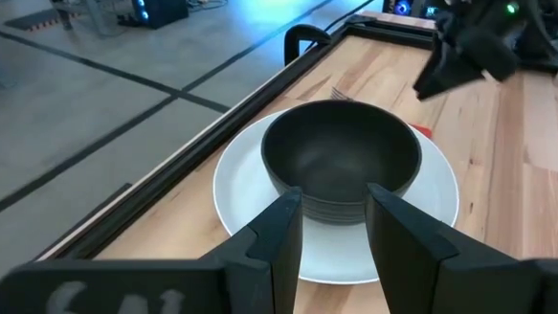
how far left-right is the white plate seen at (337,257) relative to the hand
Right 0.020 metres.
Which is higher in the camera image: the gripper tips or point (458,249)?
The gripper tips.
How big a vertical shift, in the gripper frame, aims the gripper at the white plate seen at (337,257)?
Down 0.135 metres.
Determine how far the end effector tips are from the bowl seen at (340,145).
Approx. 0.250 metres.
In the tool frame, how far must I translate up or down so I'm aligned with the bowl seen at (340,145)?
Down 0.067 metres.
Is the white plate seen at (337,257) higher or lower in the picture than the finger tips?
Lower.
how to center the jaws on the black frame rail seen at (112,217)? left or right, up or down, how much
Left 0.197 metres and down 0.113 metres.
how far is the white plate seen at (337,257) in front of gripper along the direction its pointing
Approx. 0.131 metres.
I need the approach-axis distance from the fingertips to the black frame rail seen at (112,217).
Approx. 0.161 metres.
